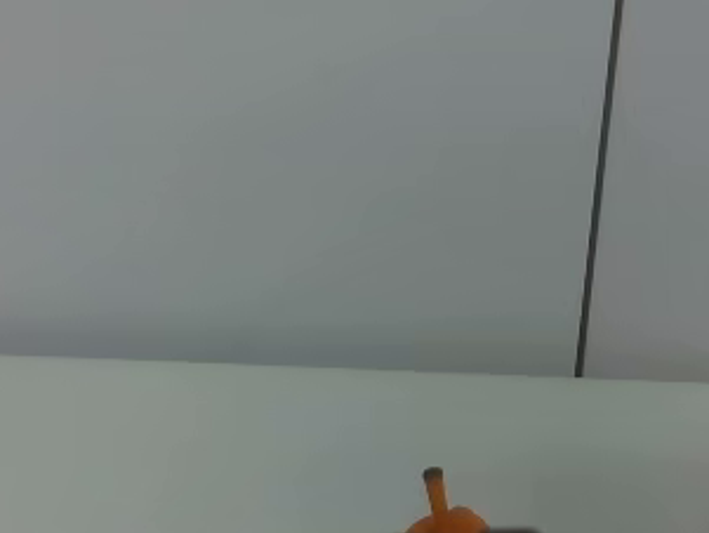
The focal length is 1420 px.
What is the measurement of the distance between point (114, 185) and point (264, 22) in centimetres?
10.8

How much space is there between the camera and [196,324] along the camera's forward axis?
712 mm

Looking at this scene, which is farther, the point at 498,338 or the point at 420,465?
the point at 498,338

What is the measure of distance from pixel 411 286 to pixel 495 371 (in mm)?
64

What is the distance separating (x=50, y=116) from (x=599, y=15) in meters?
0.254

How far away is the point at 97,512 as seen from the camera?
0.565 m

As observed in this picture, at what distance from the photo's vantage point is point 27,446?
61.1 centimetres

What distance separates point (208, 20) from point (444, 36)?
105mm

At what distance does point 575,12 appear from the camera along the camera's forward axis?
24.96 inches

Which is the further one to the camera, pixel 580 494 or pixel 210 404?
pixel 210 404

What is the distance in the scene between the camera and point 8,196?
2.253 ft

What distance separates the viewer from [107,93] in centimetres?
66.2

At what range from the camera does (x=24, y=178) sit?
68.2 centimetres

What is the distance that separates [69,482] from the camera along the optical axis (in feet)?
1.920

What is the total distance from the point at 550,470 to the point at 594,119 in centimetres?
16.6

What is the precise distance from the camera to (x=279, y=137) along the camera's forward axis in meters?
0.667

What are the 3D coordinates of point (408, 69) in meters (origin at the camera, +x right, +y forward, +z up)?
(0.025, 0.650, 0.089)

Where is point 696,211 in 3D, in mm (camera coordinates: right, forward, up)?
(162, 672, 26)

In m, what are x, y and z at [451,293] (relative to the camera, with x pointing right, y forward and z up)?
(0.047, 0.697, -0.013)

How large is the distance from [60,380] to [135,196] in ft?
0.305

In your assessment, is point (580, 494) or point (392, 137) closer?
point (580, 494)
